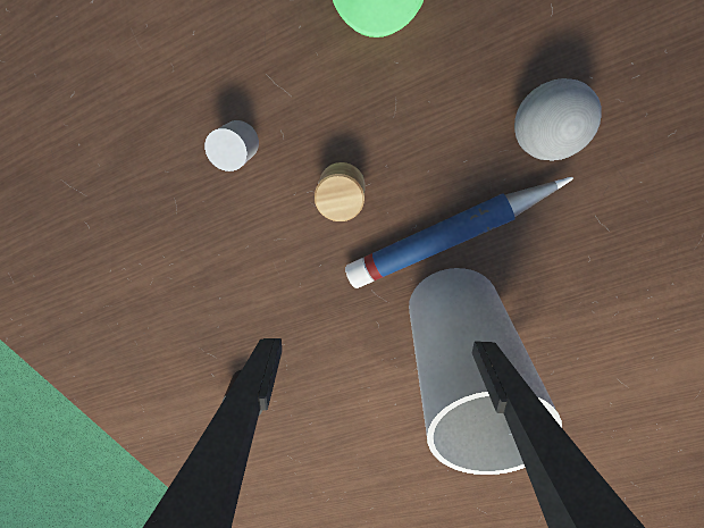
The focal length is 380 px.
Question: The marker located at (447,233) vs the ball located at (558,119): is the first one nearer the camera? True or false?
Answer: false

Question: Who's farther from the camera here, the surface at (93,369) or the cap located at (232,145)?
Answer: the surface at (93,369)

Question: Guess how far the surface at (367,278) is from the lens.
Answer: approximately 25.4 cm

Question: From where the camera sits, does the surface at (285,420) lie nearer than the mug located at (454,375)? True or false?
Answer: false

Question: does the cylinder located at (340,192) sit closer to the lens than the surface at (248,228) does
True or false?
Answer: true

